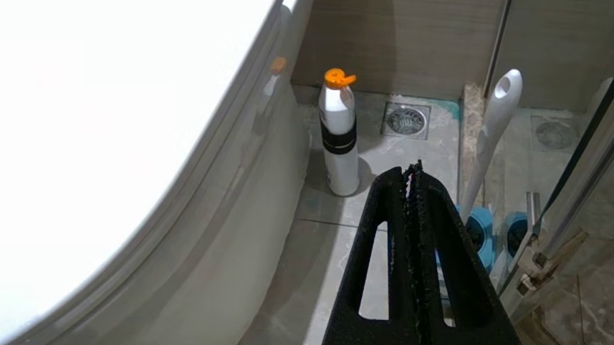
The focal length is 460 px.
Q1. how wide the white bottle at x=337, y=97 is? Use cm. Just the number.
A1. 5.5

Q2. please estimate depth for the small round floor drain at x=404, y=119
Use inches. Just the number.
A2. 38.2

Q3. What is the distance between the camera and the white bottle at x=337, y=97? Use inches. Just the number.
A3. 26.9

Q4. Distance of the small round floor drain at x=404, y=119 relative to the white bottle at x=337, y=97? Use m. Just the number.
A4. 0.313

